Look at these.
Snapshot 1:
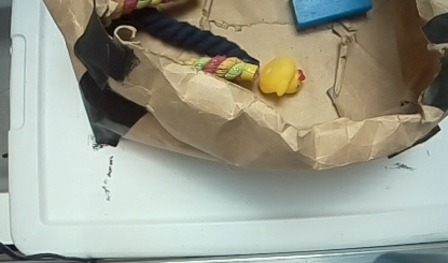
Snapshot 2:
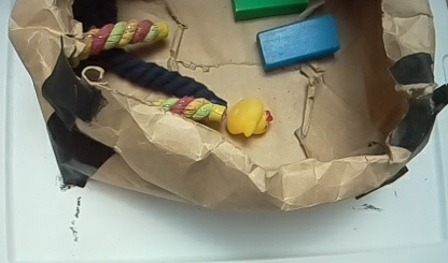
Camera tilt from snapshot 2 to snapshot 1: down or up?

down

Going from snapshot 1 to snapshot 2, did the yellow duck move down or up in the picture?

down

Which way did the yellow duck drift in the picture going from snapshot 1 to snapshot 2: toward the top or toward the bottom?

toward the bottom

